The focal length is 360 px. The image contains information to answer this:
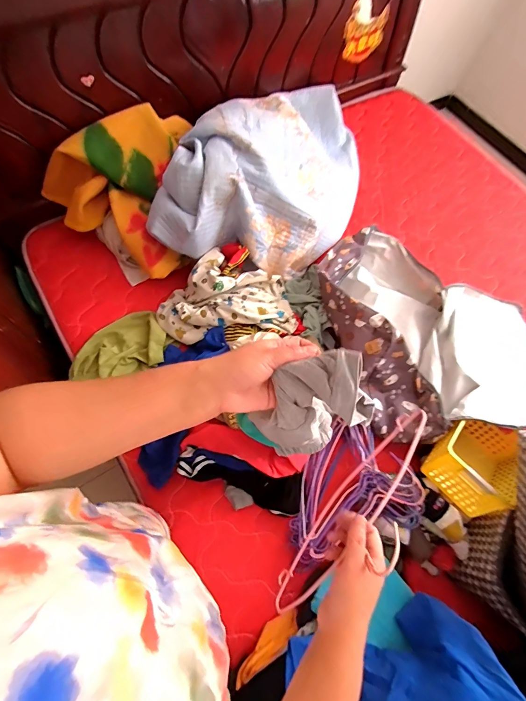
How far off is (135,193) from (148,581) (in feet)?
3.385

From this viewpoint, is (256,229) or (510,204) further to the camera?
(510,204)

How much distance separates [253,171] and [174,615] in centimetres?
100.3

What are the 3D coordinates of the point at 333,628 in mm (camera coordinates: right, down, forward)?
(73, 290, 370)

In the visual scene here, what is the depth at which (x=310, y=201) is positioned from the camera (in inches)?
43.80

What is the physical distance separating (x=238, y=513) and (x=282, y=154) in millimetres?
1024

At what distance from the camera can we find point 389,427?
96.2 cm

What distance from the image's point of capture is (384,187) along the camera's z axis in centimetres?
134.6

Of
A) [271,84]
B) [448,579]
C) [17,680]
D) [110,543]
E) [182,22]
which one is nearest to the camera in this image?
[17,680]

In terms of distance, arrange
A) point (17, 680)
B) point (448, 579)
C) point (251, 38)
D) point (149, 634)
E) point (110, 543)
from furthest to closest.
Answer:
point (251, 38)
point (448, 579)
point (110, 543)
point (149, 634)
point (17, 680)

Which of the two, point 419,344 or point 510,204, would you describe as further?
point 510,204

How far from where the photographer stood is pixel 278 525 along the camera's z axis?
0.885 meters

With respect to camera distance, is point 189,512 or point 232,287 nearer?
point 189,512

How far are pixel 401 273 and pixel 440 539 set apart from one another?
2.579ft

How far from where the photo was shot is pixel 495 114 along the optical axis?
2091mm

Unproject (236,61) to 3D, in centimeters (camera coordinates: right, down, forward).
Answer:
(-8.6, -92.9, 114.4)

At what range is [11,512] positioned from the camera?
296 mm

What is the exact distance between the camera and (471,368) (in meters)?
0.994

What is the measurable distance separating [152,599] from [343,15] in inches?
66.00

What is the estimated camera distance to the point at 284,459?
2.862 ft

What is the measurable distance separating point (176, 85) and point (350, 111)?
745 millimetres

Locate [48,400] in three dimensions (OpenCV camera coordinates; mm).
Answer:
(-213, 50, 354)

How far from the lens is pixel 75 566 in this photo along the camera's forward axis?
262 mm
